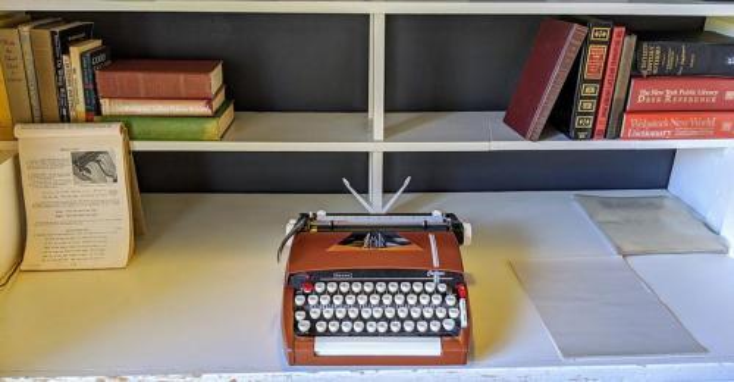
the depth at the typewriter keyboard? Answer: About 1.53 metres from the camera.
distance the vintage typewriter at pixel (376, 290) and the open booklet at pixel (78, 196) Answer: About 0.57 metres, straight-line.
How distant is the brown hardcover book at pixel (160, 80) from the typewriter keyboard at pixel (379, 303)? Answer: About 0.56 metres, straight-line.
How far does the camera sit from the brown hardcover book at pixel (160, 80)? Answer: About 1.71 metres.
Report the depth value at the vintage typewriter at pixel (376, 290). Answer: About 1.55 metres from the camera.
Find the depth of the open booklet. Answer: The open booklet sits about 1.71 metres away.
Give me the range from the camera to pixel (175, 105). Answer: The depth is 1.72 metres.
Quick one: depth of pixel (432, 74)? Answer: Estimated at 1.96 metres.
